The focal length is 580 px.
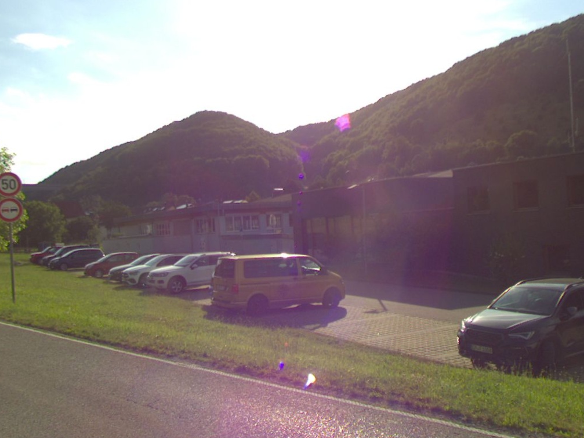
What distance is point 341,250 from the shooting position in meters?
33.1

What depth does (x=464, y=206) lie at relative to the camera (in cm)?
2791

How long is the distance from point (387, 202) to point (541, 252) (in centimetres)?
973

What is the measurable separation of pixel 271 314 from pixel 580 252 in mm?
12727

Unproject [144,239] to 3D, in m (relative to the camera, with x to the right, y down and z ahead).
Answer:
(-18.66, 2.61, 73.27)

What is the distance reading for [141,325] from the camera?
490 inches

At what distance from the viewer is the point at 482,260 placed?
27157 mm

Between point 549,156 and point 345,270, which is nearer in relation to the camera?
point 549,156

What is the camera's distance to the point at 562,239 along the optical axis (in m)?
23.7

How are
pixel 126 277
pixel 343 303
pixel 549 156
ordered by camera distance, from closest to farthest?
1. pixel 343 303
2. pixel 549 156
3. pixel 126 277

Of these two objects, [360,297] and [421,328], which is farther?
[360,297]

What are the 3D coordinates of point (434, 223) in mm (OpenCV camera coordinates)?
(7244, 216, 29513)

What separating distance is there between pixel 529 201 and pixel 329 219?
12.3 m

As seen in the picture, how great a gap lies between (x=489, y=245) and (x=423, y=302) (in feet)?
20.4

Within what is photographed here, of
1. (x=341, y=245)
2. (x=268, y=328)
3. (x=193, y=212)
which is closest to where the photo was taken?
(x=268, y=328)

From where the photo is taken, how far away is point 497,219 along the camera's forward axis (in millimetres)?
26257

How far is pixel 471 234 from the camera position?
27.6m

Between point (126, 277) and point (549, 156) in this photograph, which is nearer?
point (549, 156)

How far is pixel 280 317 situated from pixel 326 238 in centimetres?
1925

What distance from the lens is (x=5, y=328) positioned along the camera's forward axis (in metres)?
9.74

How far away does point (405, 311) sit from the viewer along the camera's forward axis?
19.9 metres

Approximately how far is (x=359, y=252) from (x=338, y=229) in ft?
5.82

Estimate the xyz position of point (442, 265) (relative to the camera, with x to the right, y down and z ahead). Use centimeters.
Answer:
(757, 231, 2917)
